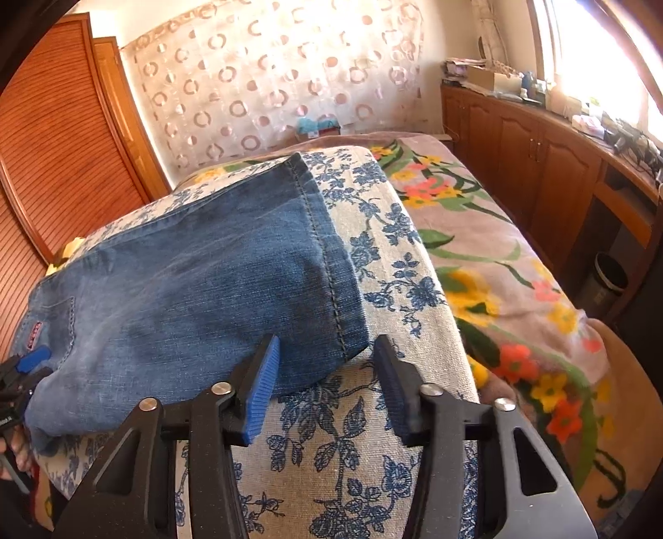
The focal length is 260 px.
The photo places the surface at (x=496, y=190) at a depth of one hundred twenty-three centimetres.
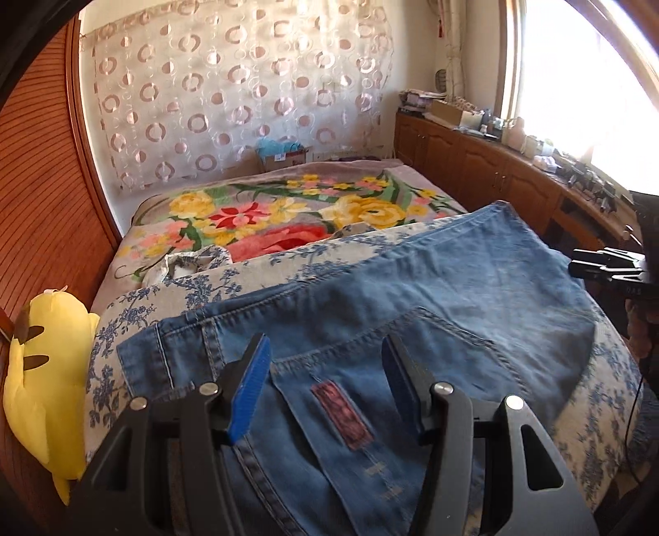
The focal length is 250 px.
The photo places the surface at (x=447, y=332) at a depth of nineteen centimetres.
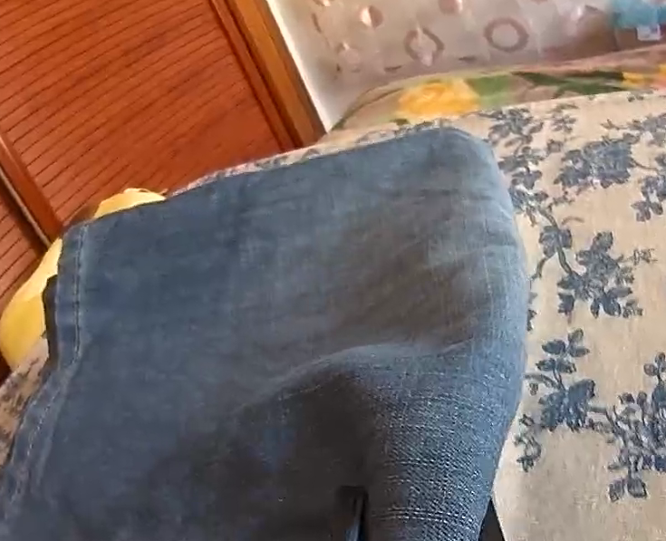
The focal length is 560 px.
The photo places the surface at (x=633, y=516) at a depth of fourteen centimetres.
